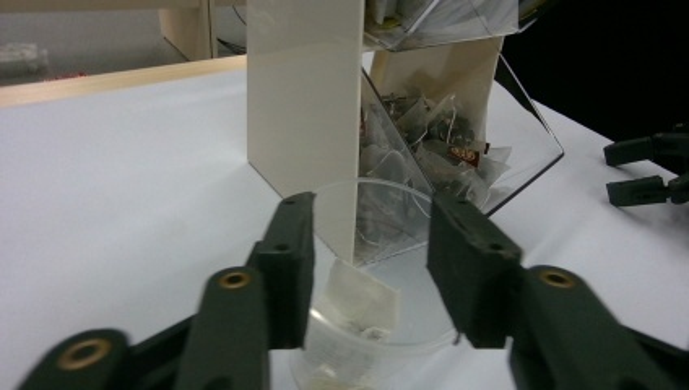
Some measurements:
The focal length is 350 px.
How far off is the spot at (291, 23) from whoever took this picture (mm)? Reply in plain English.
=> Looks like 180 millimetres.
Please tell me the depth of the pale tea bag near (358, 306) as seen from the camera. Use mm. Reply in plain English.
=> 162 millimetres or so.
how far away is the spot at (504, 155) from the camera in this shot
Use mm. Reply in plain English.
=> 239 millimetres or so.
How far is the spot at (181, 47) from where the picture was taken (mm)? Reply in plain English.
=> 1796 millimetres.
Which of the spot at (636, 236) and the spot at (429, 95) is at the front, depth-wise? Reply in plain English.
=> The spot at (429, 95) is nearer the lens.
